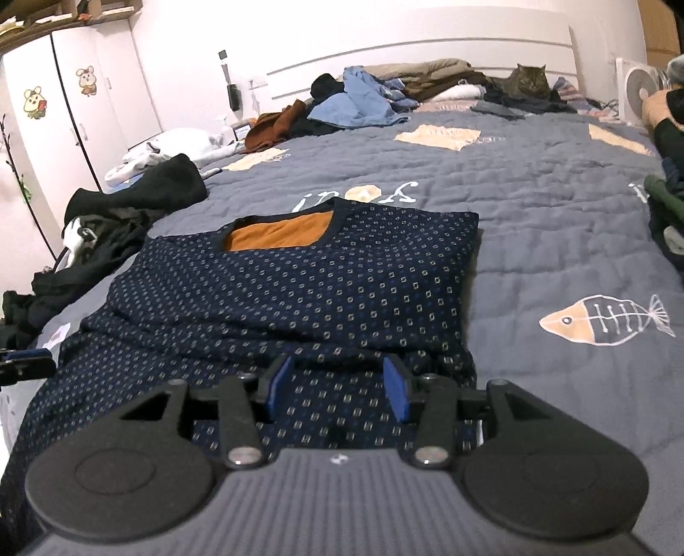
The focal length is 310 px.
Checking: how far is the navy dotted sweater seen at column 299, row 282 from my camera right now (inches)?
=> Approx. 11.4 inches.
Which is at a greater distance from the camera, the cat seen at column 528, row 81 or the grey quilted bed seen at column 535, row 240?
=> The cat.
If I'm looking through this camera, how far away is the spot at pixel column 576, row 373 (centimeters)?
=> Approx. 17.2 centimeters.
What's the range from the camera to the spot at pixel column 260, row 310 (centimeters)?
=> Approx. 26.9 centimeters.
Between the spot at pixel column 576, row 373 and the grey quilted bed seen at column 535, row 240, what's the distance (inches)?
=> Approx. 6.9 inches.
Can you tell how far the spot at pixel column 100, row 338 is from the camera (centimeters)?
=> Approx. 31.0 centimeters.
